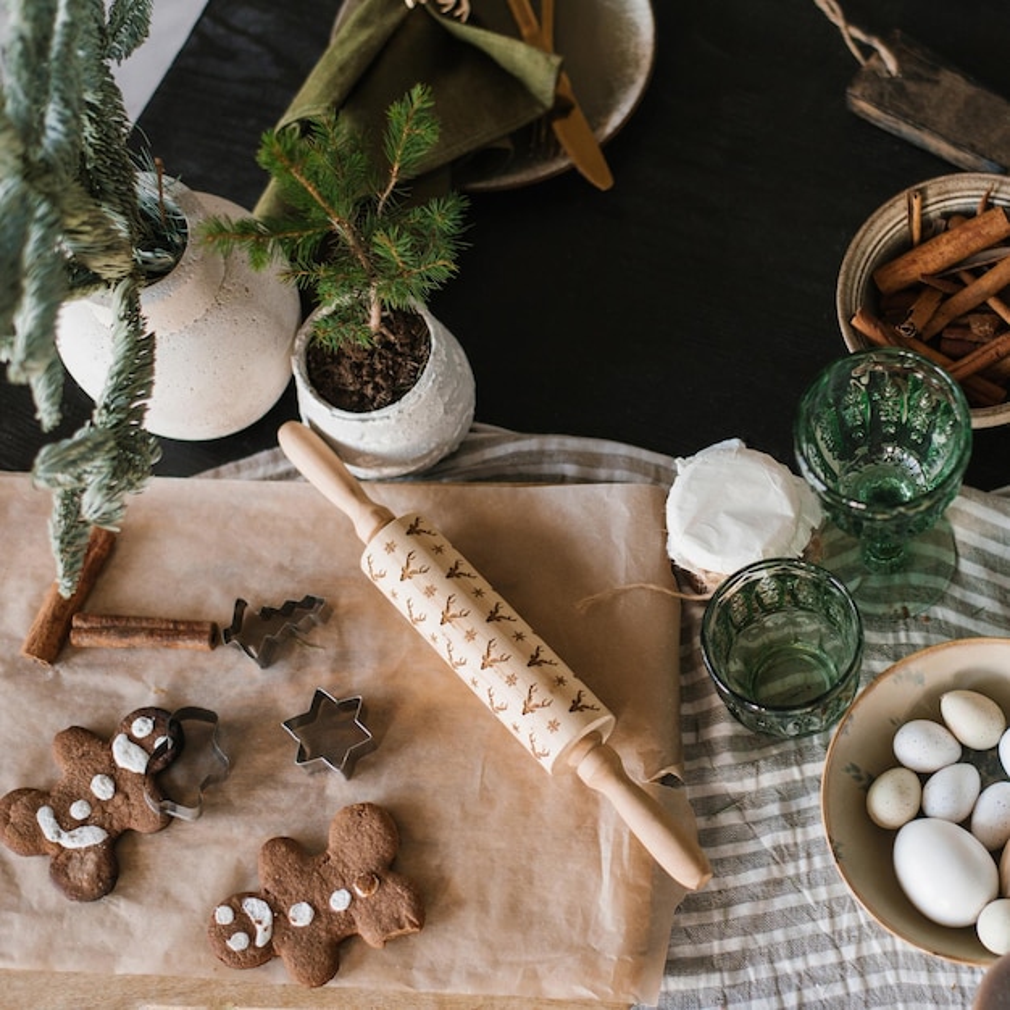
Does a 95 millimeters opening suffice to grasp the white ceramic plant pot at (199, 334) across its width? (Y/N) N
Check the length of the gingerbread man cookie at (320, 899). 117 millimeters
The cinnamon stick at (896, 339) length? 98 millimeters
